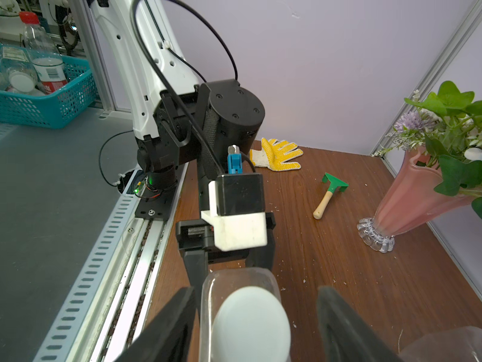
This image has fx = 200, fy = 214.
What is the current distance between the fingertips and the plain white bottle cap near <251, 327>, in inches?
0.4
